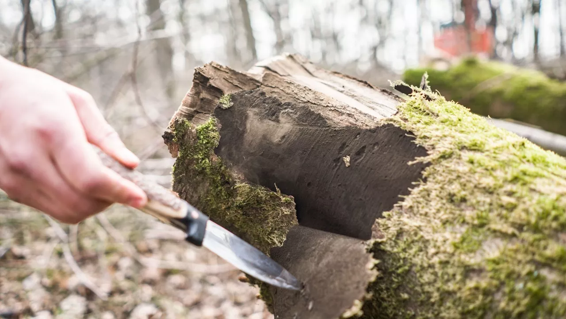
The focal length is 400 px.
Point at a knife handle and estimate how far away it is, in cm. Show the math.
Pixel: (162, 202)
Endpoints: (92, 145), (203, 234)
Apparent span = sqrt((203 - 92)^2 + (234 - 145)^2) = 142 px
Physical span: about 11.0 cm
Depth = focal length * physical span / apparent span = 400 * 11.0 / 142 = 31.0 cm
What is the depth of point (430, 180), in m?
0.325
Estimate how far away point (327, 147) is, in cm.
37.5
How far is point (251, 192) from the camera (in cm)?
40.5
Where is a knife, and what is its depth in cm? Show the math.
Pixel: (204, 228)
Endpoints: (92, 145), (297, 290)
Apparent span = sqrt((297 - 92)^2 + (290 - 145)^2) = 251 px
Physical span: about 20.1 cm
Depth = focal length * physical span / apparent span = 400 * 20.1 / 251 = 32.0 cm
